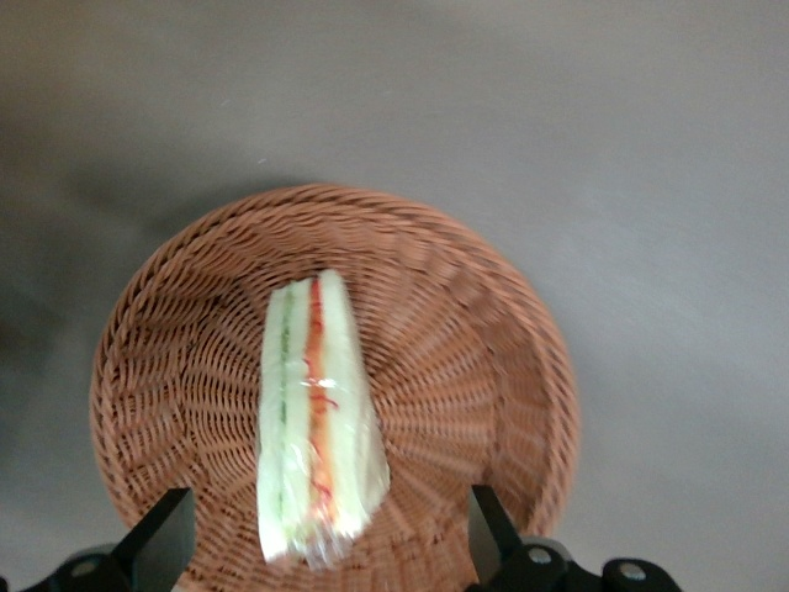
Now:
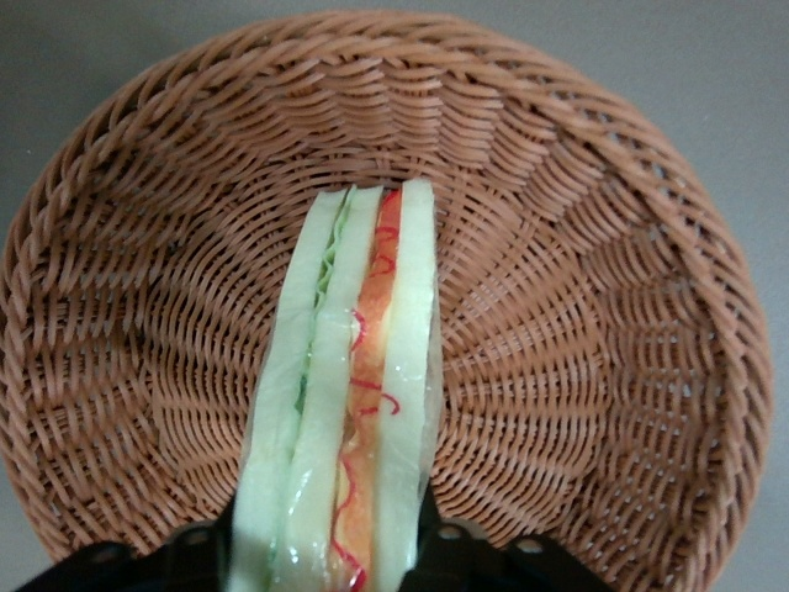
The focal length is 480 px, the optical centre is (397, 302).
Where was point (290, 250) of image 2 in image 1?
[265, 327]
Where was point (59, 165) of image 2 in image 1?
[117, 316]
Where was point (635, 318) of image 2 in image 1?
[486, 318]
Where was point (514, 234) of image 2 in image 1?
[400, 284]
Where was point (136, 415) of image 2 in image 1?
[190, 458]
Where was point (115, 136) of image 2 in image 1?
[145, 292]
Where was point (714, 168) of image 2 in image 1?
[516, 211]
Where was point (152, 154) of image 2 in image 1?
[167, 295]
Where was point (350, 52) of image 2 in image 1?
[266, 216]
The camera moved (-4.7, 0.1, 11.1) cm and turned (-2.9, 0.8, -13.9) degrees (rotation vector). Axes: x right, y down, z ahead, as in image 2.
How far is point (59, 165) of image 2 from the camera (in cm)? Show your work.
Match in image 1: (117, 316)
Lens distortion: small
With the camera's turn undone = (117, 316) rotated by (2.9, -0.8, 13.9) degrees = (115, 223)
Shift in y = 223 - 165 = 58 px
Pixels from centre = 223 - 302 = -79 px
Depth = (focal length * move down - pixels from centre * move ahead) / shift = (480 * 0.1 - (-79) * 11.1) / 58 = (48 - (-876.9)) / 58 = 924.9 / 58 = 15.9 cm
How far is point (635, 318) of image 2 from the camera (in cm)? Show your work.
Match in image 1: (486, 318)
Lens distortion: small
With the camera's turn undone = (486, 318) rotated by (2.9, -0.8, 13.9) degrees = (476, 314)
Shift in x = 476 - 635 = -159 px
Pixels from centre = 476 - 397 = 79 px
Depth = (focal length * move right - pixels from centre * move ahead) / shift = (480 * (-4.7) - 79 * 11.1) / (-159) = (-2256 - 876.9) / (-159) = -3132.9 / (-159) = 19.7 cm
